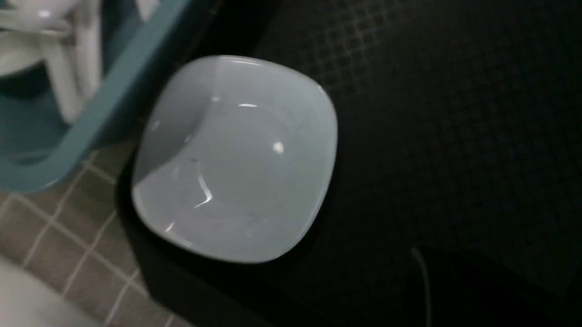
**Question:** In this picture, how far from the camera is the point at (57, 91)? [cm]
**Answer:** 30.7 cm

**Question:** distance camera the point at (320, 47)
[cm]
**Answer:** 30.3 cm

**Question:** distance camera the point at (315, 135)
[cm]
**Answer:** 27.8 cm

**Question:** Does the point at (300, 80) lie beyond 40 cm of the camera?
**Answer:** Nope

